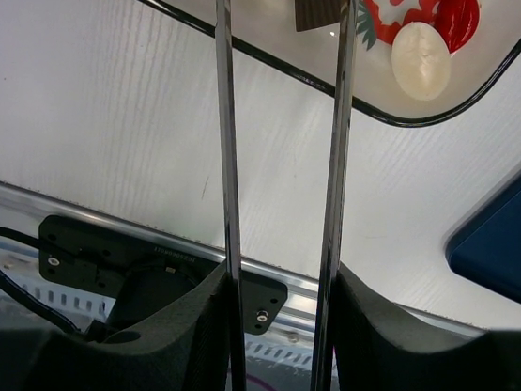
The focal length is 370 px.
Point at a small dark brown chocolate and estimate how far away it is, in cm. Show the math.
Position in the image: (317, 8)
Endpoints: (296, 13), (339, 13)
Apparent span = 339 - 296 = 43 px
Real span ≈ 2.1 cm
Distance from the camera = focal length · real span / apparent span = 370 · 2.1 / 43 = 18.1 cm
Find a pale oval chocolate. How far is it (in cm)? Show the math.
Position in the image: (421, 59)
Endpoints: (421, 23), (421, 101)
Apparent span = 101 - 23 = 78 px
Real span ≈ 3.7 cm
Distance from the camera = focal length · real span / apparent span = 370 · 3.7 / 78 = 17.6 cm
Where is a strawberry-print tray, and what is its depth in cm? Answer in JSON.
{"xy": [514, 52], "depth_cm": 18.3}
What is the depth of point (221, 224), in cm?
27.8
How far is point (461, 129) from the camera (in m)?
0.227
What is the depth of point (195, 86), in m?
0.213
